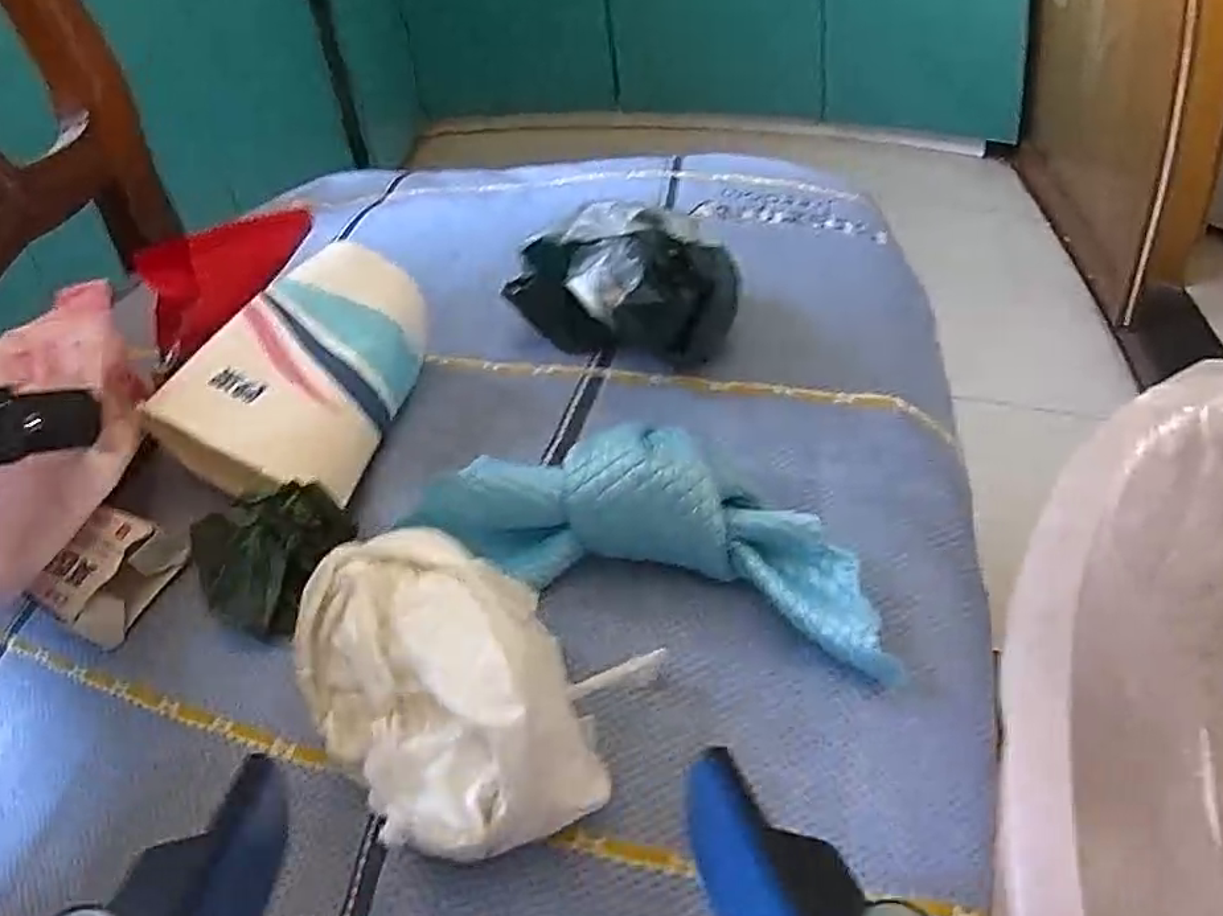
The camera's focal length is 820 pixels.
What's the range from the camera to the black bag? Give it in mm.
247 mm
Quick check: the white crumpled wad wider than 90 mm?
No
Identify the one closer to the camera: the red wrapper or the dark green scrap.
The dark green scrap
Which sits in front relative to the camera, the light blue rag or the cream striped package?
The light blue rag
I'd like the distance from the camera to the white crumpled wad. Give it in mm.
151 mm
